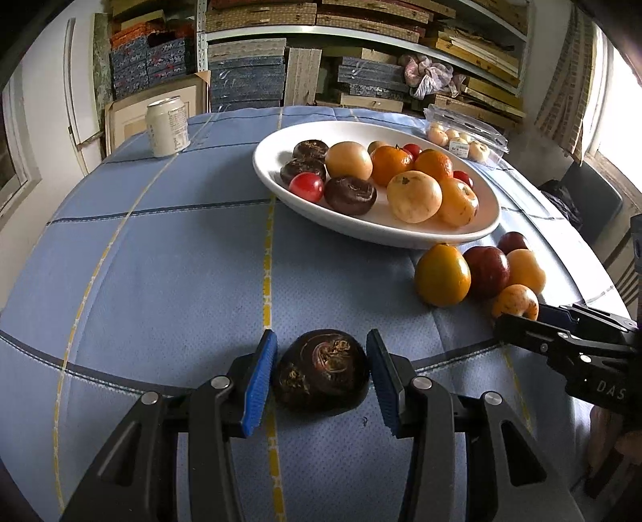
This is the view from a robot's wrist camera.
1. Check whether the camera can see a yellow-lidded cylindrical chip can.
No
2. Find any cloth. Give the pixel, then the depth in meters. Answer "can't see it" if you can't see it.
column 161, row 249, 0.169 meters
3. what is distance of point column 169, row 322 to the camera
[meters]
0.130 meters
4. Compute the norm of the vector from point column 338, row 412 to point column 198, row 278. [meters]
0.122 meters
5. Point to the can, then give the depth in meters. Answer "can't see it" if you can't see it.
column 166, row 126, 0.252 meters
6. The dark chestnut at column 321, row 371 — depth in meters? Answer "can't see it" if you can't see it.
0.101 meters
